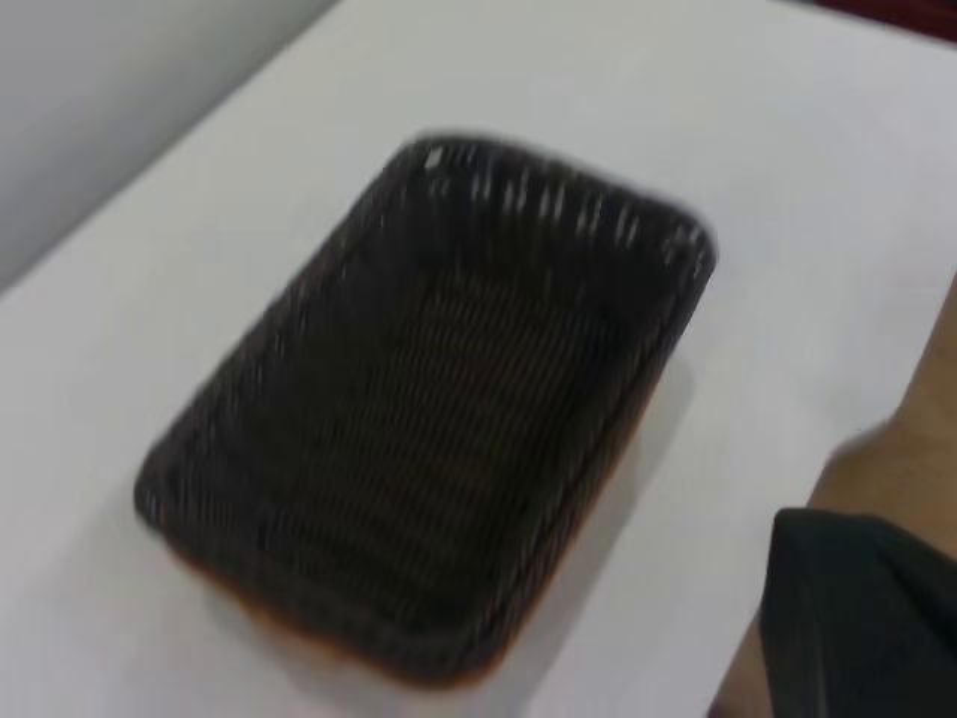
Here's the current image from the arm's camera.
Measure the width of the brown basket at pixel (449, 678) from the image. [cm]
22.3 centimetres
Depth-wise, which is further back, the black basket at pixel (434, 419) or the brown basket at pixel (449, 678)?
The black basket
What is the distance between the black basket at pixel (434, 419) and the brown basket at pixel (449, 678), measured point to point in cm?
20.7 centimetres
